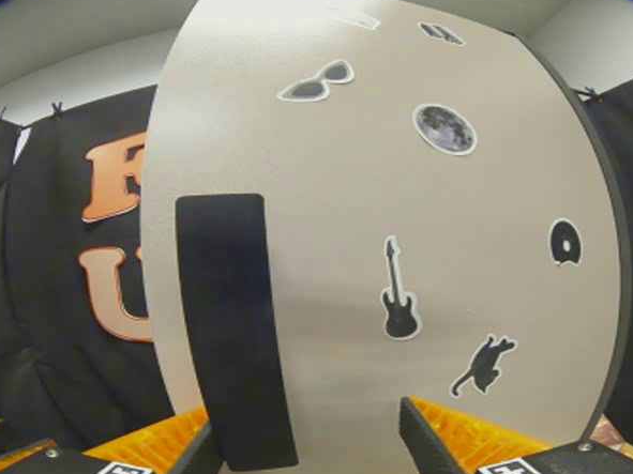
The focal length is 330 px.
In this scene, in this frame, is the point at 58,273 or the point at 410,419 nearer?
the point at 410,419

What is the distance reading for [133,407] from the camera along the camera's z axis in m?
0.749

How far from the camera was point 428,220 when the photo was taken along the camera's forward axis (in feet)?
0.561

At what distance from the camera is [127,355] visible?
0.757 meters

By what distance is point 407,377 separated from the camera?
0.158 m

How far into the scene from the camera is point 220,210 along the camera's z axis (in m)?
0.114

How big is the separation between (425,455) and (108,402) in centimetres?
107.6

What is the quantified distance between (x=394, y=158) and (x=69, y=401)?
109.3 cm

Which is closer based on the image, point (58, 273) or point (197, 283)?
point (197, 283)

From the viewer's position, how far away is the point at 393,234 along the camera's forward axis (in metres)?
0.166

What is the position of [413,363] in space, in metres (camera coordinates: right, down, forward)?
(0.054, 0.077, 0.160)

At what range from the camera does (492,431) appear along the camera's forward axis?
0.285 feet

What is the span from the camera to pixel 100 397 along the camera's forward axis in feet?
2.370

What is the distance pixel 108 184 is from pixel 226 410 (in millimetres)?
915

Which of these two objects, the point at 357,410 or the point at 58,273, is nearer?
the point at 357,410

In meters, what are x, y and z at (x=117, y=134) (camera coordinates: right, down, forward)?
(-0.593, -0.392, 0.787)

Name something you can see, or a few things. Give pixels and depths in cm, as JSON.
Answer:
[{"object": "black handle", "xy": [231, 331], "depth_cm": 11.1}]

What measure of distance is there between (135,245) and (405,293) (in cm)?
81.3
